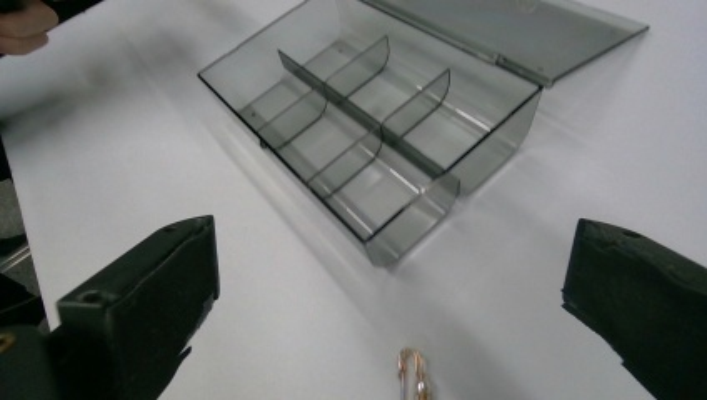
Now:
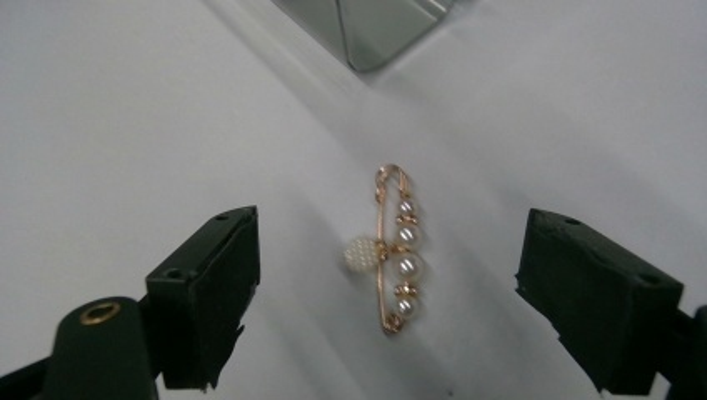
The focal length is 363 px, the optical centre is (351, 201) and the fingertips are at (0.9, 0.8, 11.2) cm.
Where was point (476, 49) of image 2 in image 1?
[472, 239]
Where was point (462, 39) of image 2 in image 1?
[461, 230]
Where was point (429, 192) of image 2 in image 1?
[442, 366]
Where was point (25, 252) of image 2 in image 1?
out of view
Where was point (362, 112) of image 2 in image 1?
[386, 295]
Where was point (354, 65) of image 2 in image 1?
[379, 257]
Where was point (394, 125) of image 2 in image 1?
[411, 308]
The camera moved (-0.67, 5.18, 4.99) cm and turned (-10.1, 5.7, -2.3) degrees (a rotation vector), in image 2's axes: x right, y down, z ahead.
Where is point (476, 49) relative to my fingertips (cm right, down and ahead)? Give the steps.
Match in image 1: (472, 239)
Lens distortion: small
Corrected for the turn = (472, 239) rotated by (10.1, -5.7, 2.3) degrees = (432, 179)
Parallax in y = 179 - 49 = 130 px
Pixels from centre = 179 - 201 = -22 px
Depth = (focal length * move down - pixels from centre * move ahead) / parallax = (363 * 5.18 - (-22) * 4.99) / 130 = (1880.34 - (-109.78)) / 130 = 1990.12 / 130 = 15.3 cm
Right of the camera = (x - centre x) * depth / focal length = (476 - 351) * 15.3 / 363 = 5.3 cm
Down from the camera = (y - centre y) * depth / focal length = (49 - 201) * 15.3 / 363 = -6.4 cm
Offset = (right, down, depth) - fingertips = (5.3, -6.4, 15.3) - (0.9, 0.8, 11.2) = (4.4, -7.2, 4.1) cm
Is that point where the fingertips would close? no
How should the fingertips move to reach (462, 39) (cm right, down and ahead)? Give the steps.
Match in image 1: (461, 230)
Lens distortion: small
Corrected for the turn = (461, 230) rotated by (10.1, -5.7, 2.3) degrees = (423, 169)
Parallax in y = 169 - 39 = 130 px
Pixels from centre = 169 - 201 = -32 px
Depth = (focal length * move down - pixels from centre * move ahead) / parallax = (363 * 5.18 - (-32) * 4.99) / 130 = (1880.34 - (-159.68)) / 130 = 2040.02 / 130 = 15.7 cm
Right of the camera = (x - centre x) * depth / focal length = (462 - 351) * 15.7 / 363 = 4.8 cm
Down from the camera = (y - centre y) * depth / focal length = (39 - 201) * 15.7 / 363 = -7.0 cm
Offset = (right, down, depth) - fingertips = (4.8, -7.0, 15.7) - (0.9, 0.8, 11.2) = (3.9, -7.8, 4.5) cm
Is that point where the fingertips would close? no
